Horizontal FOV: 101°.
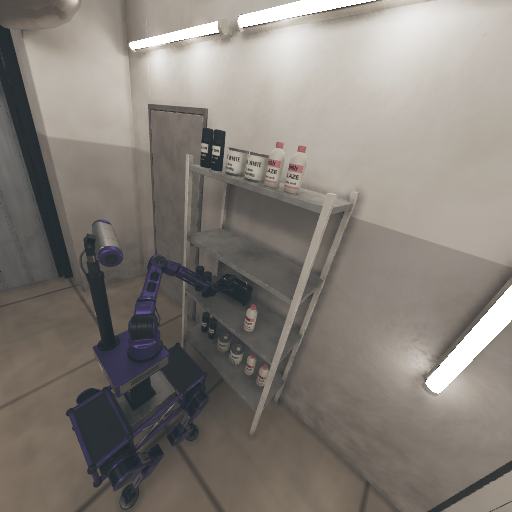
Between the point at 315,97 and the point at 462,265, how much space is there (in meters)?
0.999

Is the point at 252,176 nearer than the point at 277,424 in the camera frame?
Yes

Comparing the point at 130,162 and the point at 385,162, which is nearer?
the point at 385,162

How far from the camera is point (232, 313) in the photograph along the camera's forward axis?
4.813 feet

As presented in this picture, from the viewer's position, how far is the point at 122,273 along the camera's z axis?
273.1 cm

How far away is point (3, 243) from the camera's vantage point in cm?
211.3

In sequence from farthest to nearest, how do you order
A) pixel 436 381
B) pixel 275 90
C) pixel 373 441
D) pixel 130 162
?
pixel 130 162 > pixel 373 441 > pixel 275 90 > pixel 436 381

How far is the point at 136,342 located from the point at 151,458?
67.8 cm

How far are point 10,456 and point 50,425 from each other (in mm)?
184

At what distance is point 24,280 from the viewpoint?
235.5 cm

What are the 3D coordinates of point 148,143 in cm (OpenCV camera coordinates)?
(-107.0, -112.0, 206.8)

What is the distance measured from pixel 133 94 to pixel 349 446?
11.373 ft

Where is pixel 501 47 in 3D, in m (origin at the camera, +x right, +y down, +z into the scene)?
(0.775, -0.658, 0.656)

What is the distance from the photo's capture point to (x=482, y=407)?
35.99 inches

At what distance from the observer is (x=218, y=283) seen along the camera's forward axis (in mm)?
1321

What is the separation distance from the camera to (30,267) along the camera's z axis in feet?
7.705

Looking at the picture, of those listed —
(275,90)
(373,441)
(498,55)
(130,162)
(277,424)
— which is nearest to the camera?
(498,55)

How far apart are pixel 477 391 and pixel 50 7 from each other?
10.183ft

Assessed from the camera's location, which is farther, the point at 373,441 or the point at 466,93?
the point at 373,441

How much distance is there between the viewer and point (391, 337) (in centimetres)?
108.1

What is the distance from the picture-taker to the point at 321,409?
1.508 metres

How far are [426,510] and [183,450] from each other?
1.487m

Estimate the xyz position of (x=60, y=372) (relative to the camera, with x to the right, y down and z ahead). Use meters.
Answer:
(-1.568, 0.935, 1.667)
